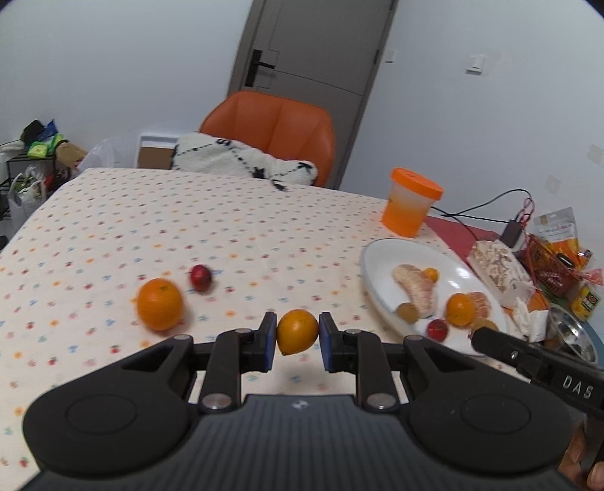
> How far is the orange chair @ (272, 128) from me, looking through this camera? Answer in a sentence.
Its depth is about 92.2 centimetres.
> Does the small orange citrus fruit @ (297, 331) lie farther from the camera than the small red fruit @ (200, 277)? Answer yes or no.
no
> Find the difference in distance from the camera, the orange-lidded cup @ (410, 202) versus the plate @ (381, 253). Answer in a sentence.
The orange-lidded cup @ (410, 202) is farther by 11.2 centimetres.
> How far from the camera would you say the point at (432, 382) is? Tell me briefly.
Roughly 6.4 centimetres.
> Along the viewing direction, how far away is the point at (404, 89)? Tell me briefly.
128.6 centimetres.
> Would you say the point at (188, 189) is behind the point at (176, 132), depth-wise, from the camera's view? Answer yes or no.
no
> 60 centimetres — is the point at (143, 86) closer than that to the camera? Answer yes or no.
no
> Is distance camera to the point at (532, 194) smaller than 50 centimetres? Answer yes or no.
no
